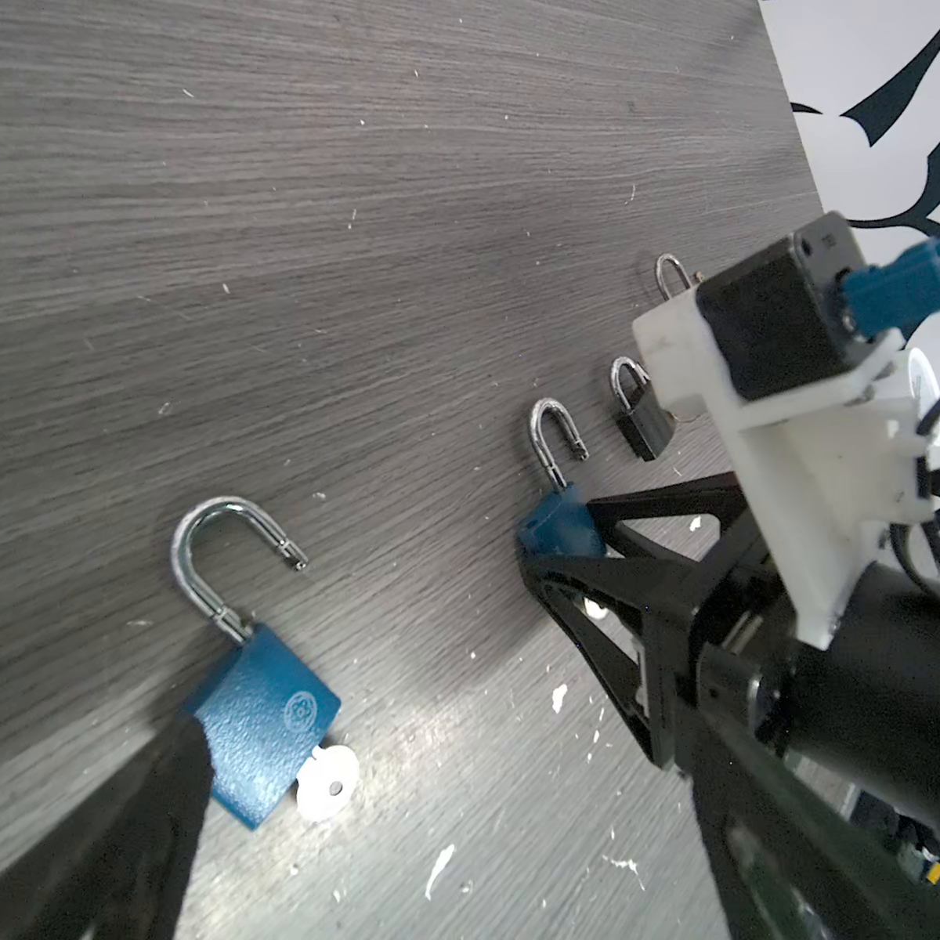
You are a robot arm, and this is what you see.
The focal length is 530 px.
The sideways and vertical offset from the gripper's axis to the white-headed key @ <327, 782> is 0.03 m left and 0.07 m down.
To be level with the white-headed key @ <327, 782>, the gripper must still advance 0.04 m.
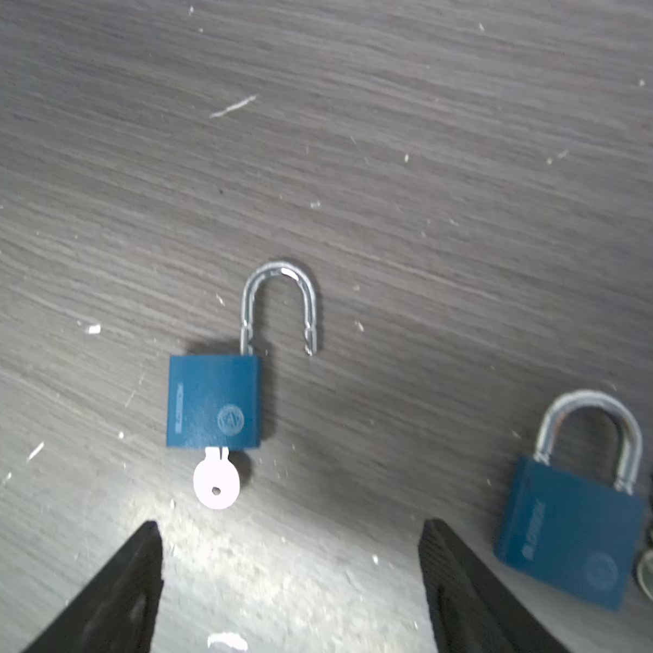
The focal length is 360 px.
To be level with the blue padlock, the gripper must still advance 0.05 m.
